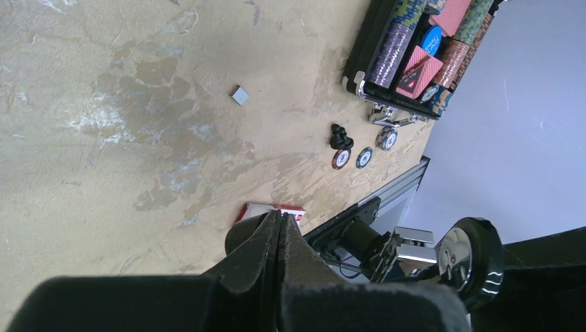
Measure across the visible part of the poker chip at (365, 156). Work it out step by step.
Real size ≈ 3.9 cm
Edges: (358, 167), (371, 148)
Size in the image = √((371 − 358)² + (167 − 148)²) = 23 px
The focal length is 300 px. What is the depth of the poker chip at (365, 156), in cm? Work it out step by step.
Distance from the camera = focal length × real size ÷ size in the image = 300 × 3.9 ÷ 23 = 50.9 cm
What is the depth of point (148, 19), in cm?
19.6
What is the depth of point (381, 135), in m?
0.496
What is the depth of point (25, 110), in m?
0.176
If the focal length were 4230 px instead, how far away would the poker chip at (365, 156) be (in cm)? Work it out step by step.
Distance from the camera = focal length × real size ÷ size in the image = 4230 × 3.9 ÷ 23 = 717.3 cm
